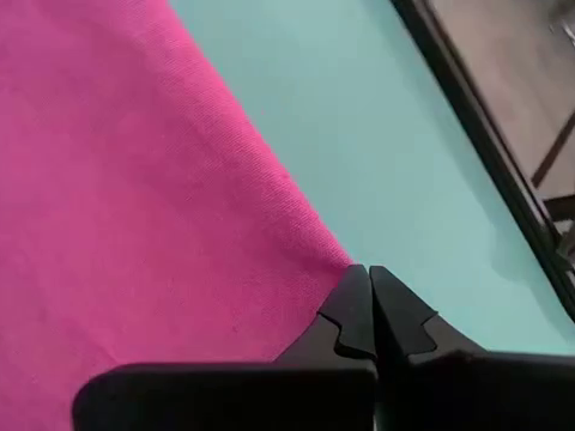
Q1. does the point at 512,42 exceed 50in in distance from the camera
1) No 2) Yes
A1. 2

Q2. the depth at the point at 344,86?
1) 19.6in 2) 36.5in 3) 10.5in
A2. 3

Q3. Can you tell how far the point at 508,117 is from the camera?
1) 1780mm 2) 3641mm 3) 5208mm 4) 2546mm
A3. 1

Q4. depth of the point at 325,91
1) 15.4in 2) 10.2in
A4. 2

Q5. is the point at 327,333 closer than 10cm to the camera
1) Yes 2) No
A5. 1

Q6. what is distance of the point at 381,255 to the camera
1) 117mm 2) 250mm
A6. 2

